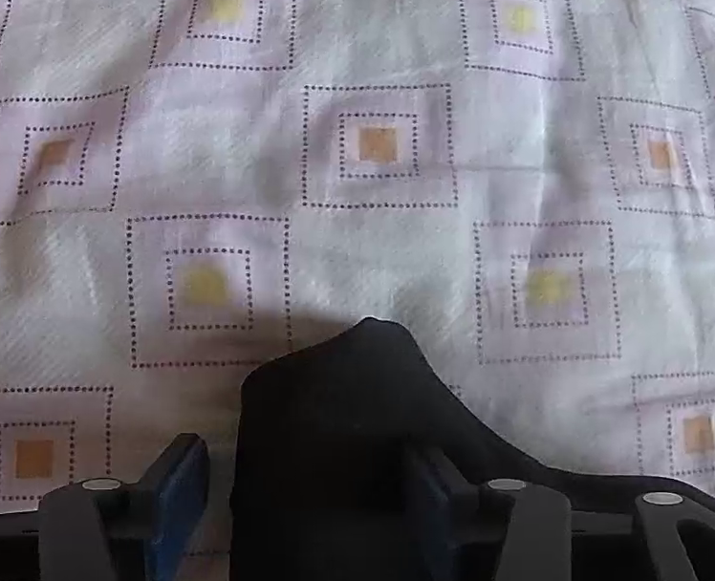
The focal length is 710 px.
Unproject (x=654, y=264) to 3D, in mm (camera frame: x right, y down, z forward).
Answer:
(87, -8, 196)

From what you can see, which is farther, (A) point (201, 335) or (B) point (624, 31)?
(B) point (624, 31)

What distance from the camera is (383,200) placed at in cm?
18.8

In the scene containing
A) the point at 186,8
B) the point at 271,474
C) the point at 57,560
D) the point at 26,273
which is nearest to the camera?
the point at 57,560

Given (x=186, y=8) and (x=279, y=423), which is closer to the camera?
(x=279, y=423)

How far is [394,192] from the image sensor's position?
0.19m

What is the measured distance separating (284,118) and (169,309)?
0.202ft

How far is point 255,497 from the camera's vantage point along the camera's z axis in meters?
0.15

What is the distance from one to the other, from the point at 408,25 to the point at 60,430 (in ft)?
0.50

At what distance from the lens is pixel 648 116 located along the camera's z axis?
209 mm

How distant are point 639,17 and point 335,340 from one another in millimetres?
160

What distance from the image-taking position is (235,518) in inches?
5.91

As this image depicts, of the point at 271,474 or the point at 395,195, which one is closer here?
the point at 271,474

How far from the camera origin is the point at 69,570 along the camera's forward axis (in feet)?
0.25

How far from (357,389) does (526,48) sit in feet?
0.40

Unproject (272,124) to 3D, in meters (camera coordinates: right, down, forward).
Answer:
(-0.023, -0.046, 0.191)

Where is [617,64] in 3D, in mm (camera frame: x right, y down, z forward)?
(85, -73, 213)

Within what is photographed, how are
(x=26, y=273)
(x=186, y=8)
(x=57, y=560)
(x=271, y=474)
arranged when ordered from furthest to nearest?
(x=186, y=8) > (x=26, y=273) > (x=271, y=474) > (x=57, y=560)

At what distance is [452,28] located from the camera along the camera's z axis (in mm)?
205

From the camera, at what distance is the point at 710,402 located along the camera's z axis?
18.7 cm

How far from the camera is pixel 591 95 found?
20.8cm

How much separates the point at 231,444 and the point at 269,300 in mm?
37

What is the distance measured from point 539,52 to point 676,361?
4.04 inches
